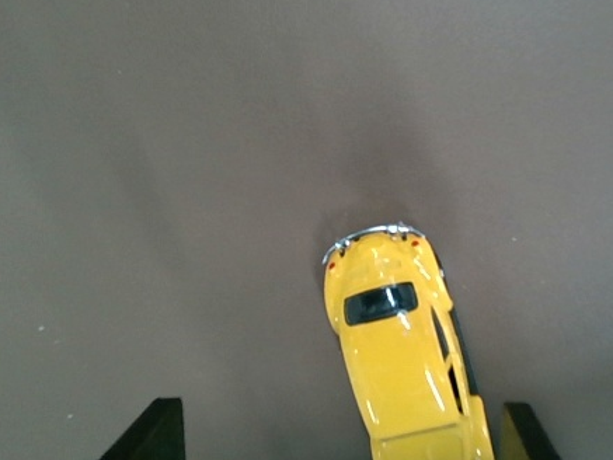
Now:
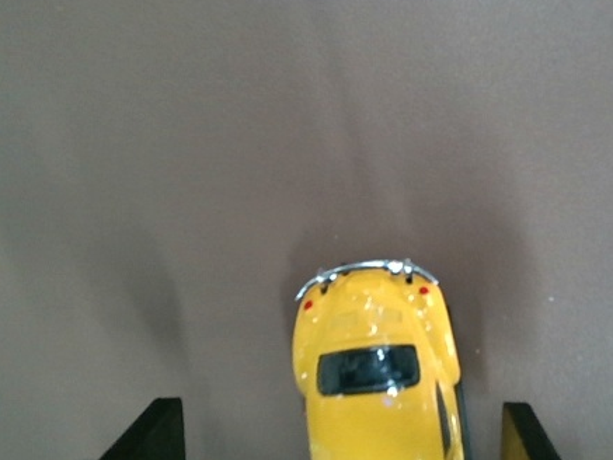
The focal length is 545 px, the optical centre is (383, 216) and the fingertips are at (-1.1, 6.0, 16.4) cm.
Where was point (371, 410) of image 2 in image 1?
[386, 331]
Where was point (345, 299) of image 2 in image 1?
[358, 257]
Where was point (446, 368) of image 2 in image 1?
[439, 298]
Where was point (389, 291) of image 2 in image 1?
[389, 246]
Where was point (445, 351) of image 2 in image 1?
[437, 287]
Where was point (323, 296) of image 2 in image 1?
[342, 258]
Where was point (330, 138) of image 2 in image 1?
[331, 140]
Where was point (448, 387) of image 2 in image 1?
[442, 312]
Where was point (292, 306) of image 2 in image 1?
[320, 270]
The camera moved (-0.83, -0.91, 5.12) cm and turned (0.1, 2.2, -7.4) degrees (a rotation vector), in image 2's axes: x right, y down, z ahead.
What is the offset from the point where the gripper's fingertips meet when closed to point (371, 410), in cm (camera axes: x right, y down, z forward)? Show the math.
In image 1: (386, 331)
Lens distortion: small
Corrected for the turn = (386, 331) rotated by (-0.1, -2.2, 7.4) degrees = (350, 330)
Disparity in y = 330 - 410 = -80 px
Pixels from centre = 330 - 216 = 114 px
Depth = (focal length * move down - pixels from centre * move ahead) / disparity = (545 * (-0.91) - 114 * 5.12) / (-80) = (-495.95 - 583.68) / (-80) = -1079.63 / (-80) = 13.5 cm
Right of the camera = (x - centre x) * depth / focal length = (371 - 383) * 13.5 / 545 = -0.3 cm
Down from the camera = (y - centre y) * depth / focal length = (410 - 216) * 13.5 / 545 = 4.8 cm
From the fingertips = (right, down, depth) - fingertips = (-0.3, 4.8, 13.5) - (-1.1, 6.0, 16.4) = (0.8, -1.2, -2.9) cm
Between the fingers? maybe
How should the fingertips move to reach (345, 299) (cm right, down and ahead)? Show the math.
In image 1: (358, 257)
Lens distortion: small
Corrected for the turn = (358, 257) rotated by (-0.1, -2.2, 7.4) degrees = (332, 253)
Disparity in y = 253 - 299 = -46 px
Pixels from centre = 253 - 216 = 37 px
Depth = (focal length * move down - pixels from centre * move ahead) / disparity = (545 * (-0.91) - 37 * 5.12) / (-46) = (-495.95 - 189.44) / (-46) = -685.39 / (-46) = 14.9 cm
Right of the camera = (x - centre x) * depth / focal length = (345 - 383) * 14.9 / 545 = -1.0 cm
Down from the camera = (y - centre y) * depth / focal length = (299 - 216) * 14.9 / 545 = 2.3 cm
From the fingertips = (right, down, depth) - fingertips = (-1.0, 2.3, 14.9) - (-1.1, 6.0, 16.4) = (0.1, -3.7, -1.5) cm
Between the fingers? no
